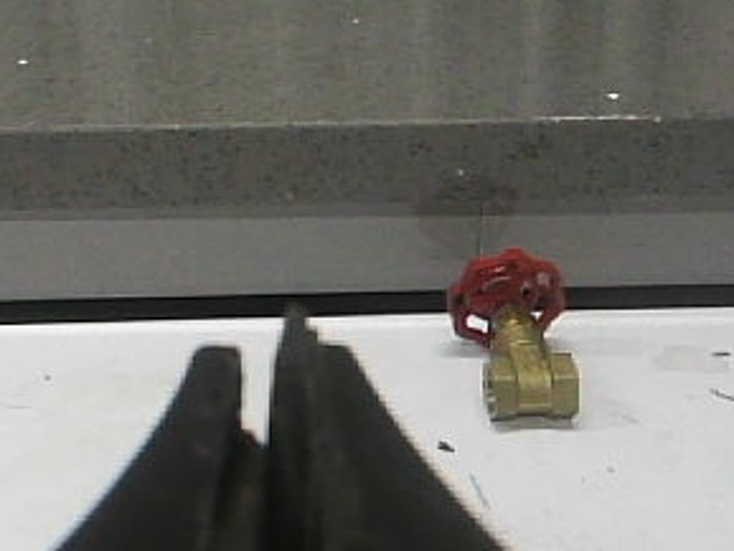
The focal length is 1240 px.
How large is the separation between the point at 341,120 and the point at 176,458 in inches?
18.38

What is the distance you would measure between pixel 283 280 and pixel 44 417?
0.14 m

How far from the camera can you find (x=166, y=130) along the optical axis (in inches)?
21.66

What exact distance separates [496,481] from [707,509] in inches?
2.89

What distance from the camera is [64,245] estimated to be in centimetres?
57.5

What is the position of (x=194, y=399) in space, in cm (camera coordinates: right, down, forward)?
(-1.5, 1.1, 11.2)

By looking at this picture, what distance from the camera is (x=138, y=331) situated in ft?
1.88

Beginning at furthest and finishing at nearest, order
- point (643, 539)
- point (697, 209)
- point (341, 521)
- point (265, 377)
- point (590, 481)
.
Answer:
point (697, 209), point (265, 377), point (590, 481), point (643, 539), point (341, 521)

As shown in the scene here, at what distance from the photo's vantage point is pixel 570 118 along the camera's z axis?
0.56 metres

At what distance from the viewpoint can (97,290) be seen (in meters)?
0.59

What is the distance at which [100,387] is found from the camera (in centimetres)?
52.8

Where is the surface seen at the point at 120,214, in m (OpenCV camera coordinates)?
(-0.114, -0.028, 0.570)

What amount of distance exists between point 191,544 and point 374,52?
1.960 feet

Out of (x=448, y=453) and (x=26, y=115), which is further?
(x=26, y=115)

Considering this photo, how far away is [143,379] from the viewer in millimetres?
535

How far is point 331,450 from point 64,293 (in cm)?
51.0

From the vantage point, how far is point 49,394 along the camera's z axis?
0.52m

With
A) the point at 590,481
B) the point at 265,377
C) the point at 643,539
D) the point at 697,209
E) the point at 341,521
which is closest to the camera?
the point at 341,521

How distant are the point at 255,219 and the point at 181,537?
0.49 meters

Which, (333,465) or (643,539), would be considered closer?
(333,465)

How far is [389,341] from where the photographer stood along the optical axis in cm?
57.1

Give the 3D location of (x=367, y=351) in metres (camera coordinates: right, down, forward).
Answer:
(0.000, 0.034, 0.560)

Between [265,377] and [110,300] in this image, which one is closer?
[265,377]
